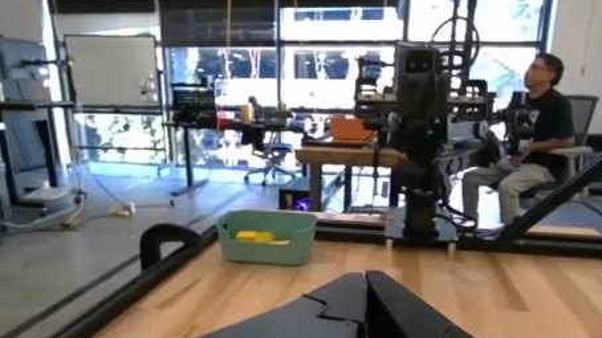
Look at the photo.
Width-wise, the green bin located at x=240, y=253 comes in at 14.7 centimeters.
